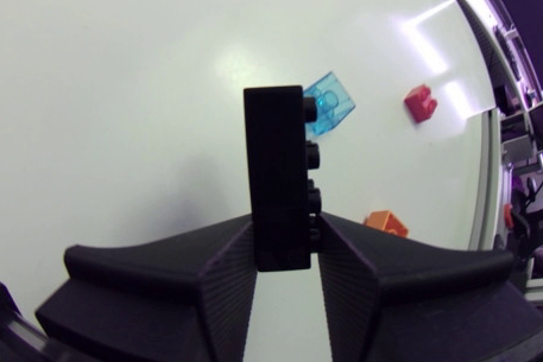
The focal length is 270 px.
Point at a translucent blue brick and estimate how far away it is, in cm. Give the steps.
Location: (335, 105)
Opposite edges: (310, 85), (338, 124)
Apparent size = √((338 − 310)² + (124 − 85)²) = 48 px
Physical size ≈ 3.3 cm
Depth = focal length × physical size ÷ apparent size = 270 × 3.3 ÷ 48 = 18.6 cm
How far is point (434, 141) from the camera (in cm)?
28.9
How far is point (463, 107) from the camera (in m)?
0.380
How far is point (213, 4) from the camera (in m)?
0.177
